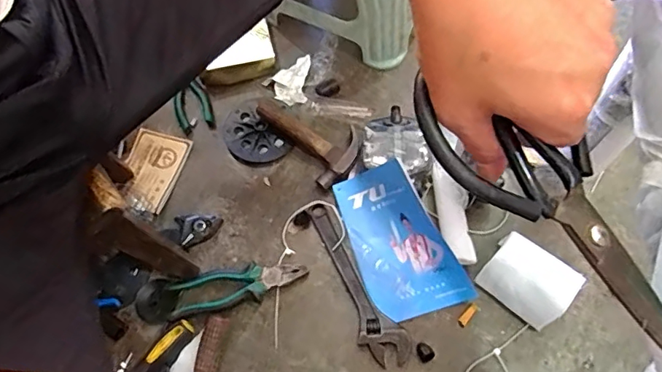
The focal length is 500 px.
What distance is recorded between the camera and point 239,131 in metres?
0.78

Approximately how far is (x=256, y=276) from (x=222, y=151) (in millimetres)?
218

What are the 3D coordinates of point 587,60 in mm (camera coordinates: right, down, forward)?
(115, -56, 222)

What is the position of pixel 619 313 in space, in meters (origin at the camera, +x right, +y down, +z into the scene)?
(0.371, 0.164, 0.637)

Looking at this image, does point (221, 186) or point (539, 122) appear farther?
point (221, 186)

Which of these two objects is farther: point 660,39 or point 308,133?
point 308,133

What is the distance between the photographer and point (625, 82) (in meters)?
0.49

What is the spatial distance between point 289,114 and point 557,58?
57.6cm

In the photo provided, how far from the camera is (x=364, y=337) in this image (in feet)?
2.08

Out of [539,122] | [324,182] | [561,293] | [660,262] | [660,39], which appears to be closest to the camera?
[539,122]

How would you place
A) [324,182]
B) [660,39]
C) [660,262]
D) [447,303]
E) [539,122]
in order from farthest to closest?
[324,182] > [447,303] > [660,39] > [660,262] > [539,122]

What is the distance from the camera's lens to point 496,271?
626 mm

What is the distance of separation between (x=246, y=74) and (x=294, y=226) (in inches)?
11.14

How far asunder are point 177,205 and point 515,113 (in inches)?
23.51

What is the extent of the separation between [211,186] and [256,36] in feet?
1.37

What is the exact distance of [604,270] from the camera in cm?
27.0

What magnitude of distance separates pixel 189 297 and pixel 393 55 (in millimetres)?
491

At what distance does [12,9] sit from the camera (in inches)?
13.03

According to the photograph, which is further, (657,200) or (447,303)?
(447,303)

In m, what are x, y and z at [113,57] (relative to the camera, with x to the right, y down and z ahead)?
(-0.187, -0.110, 0.426)

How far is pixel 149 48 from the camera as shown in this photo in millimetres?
445

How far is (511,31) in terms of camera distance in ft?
0.68

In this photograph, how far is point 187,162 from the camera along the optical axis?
0.77 meters
